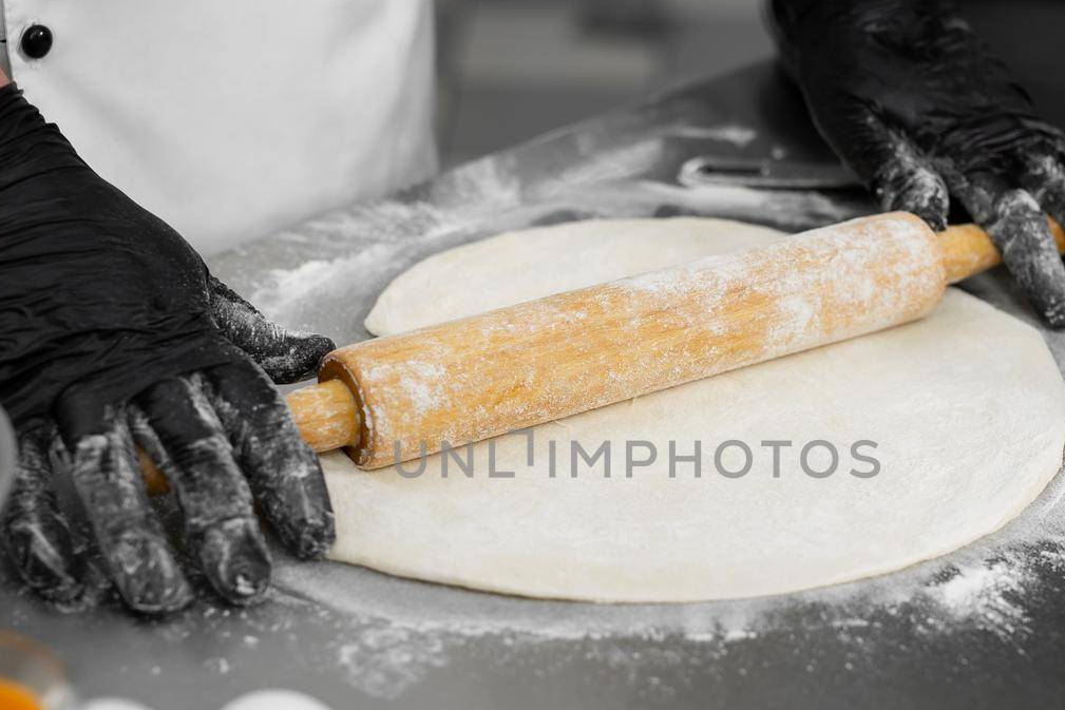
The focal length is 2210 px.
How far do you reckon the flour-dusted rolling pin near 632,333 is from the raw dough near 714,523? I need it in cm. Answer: 10.0 cm
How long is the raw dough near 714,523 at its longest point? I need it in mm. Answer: 304 mm
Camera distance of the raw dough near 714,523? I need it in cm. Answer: 88.1 cm
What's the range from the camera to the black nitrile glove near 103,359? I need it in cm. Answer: 87.2 cm
